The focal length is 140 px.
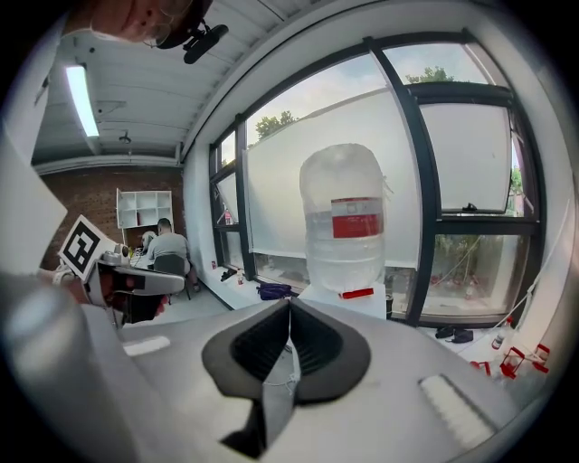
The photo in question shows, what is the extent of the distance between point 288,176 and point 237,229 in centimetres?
100.0

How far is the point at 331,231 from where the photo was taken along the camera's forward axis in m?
0.34

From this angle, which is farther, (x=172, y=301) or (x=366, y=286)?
(x=172, y=301)

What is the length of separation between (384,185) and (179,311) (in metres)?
2.43

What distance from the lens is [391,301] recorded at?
2.140ft

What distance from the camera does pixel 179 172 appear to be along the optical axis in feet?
8.09

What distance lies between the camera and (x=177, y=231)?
97.39 inches

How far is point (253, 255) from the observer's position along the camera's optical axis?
1.67 m

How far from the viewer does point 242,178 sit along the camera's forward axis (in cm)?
154.6

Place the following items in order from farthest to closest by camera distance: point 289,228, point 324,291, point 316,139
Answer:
point 289,228 → point 316,139 → point 324,291

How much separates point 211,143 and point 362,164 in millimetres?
2736

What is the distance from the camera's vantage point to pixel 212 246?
7.068 feet

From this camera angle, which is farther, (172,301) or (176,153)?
(176,153)

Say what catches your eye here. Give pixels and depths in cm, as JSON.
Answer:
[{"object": "bottle", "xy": [343, 227], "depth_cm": 32.2}]

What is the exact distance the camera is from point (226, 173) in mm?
1763

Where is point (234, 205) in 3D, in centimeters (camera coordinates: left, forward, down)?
(76.4, 185.9, -37.1)

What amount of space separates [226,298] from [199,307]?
504 mm

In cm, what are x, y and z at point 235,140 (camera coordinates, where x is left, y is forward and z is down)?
(67.5, 150.1, -117.1)
